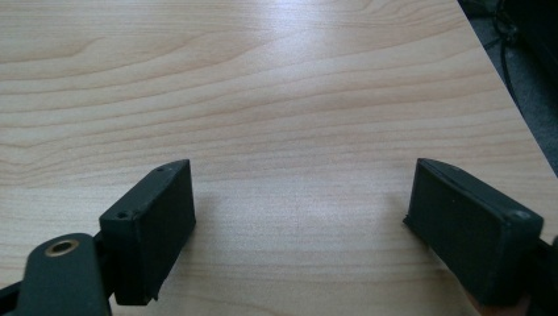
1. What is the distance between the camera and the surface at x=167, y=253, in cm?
Maybe 7.2 cm.
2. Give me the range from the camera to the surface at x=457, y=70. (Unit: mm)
Around 134 mm.
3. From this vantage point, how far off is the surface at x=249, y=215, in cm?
About 10.3 cm.
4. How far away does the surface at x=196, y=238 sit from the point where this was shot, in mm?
I'd say 100 mm.
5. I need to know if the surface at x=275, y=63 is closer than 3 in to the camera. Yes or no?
No.
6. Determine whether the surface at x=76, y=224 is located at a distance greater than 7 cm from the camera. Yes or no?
Yes.
